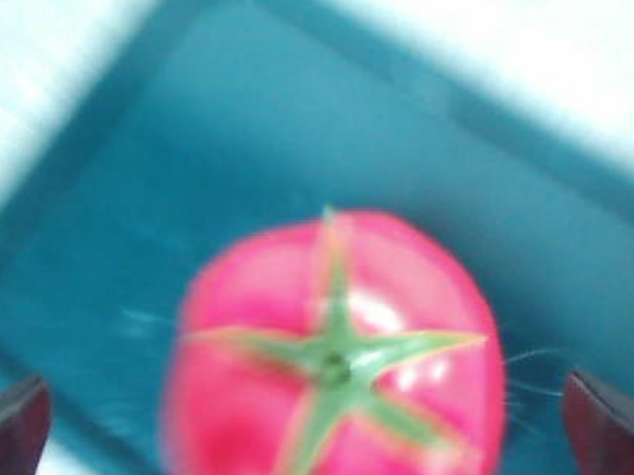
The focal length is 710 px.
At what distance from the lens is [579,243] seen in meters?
0.20

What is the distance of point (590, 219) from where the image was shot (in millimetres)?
205

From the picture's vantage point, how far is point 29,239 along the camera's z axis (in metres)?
0.22

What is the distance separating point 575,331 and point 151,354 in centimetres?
12.2

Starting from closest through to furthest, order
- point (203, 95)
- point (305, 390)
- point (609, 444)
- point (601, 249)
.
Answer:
point (609, 444) → point (305, 390) → point (601, 249) → point (203, 95)

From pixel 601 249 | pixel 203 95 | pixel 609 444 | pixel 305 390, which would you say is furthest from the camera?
pixel 203 95

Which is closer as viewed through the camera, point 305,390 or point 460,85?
point 305,390

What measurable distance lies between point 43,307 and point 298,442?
0.11 m

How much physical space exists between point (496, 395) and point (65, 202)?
5.70 inches

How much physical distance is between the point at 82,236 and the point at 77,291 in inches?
0.67

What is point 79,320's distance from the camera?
0.21 m

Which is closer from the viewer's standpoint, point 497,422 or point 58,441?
point 497,422

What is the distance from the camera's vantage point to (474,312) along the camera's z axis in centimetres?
14.6

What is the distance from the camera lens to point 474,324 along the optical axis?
14.4cm

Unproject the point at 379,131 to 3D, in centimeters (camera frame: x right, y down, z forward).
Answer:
(1.9, -3.2, 21.5)

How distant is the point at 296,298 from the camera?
0.473 ft

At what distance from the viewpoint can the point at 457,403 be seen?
139 millimetres

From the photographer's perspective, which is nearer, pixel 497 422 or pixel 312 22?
pixel 497 422

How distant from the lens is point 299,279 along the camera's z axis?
14.6 cm

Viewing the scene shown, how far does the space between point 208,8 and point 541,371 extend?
0.495 feet

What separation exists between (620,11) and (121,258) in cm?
16.9

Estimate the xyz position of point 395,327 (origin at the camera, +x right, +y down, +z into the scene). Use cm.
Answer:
(1.6, 1.8, 14.0)

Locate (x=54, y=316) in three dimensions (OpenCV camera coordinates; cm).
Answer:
(-8.0, 2.4, 21.5)
